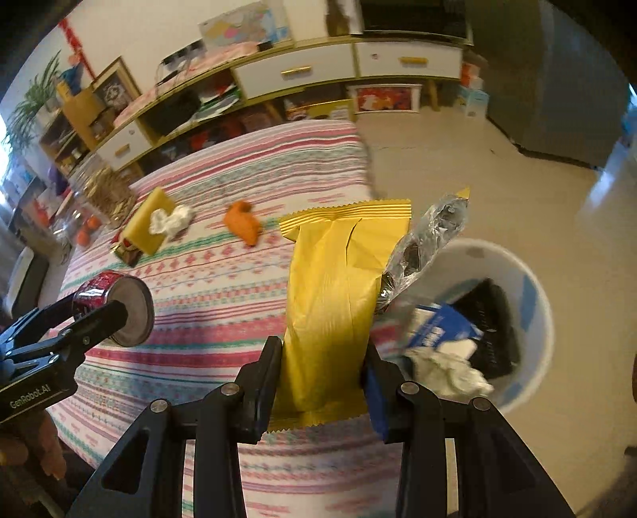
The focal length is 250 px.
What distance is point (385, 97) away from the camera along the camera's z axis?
849 mm

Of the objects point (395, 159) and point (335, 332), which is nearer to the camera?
point (335, 332)

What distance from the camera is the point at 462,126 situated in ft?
2.637

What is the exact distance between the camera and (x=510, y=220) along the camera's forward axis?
55.7 cm

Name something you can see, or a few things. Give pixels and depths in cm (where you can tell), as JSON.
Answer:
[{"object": "round white waste bin", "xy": [538, 303]}, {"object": "crinkled clear plastic wrapper", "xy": [426, 243]}, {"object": "flat yellow foil snack wrapper", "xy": [339, 287], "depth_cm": 10.3}]

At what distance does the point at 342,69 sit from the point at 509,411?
3.656ft

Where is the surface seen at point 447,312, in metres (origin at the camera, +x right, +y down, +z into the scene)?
(0.157, 0.039, 0.271)

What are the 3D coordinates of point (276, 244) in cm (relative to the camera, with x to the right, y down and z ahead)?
(-4.5, -3.8, 25.2)

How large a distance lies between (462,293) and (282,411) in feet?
0.954

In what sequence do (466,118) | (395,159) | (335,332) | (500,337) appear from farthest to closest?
1. (466,118)
2. (395,159)
3. (500,337)
4. (335,332)

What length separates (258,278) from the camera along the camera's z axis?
237mm

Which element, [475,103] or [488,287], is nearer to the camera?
[488,287]

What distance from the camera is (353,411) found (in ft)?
0.327

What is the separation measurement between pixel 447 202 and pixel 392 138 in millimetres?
896

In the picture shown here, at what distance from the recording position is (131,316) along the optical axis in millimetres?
134

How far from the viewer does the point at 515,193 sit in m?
0.597

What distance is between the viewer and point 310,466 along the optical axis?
0.147 m

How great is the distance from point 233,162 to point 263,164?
0.068m
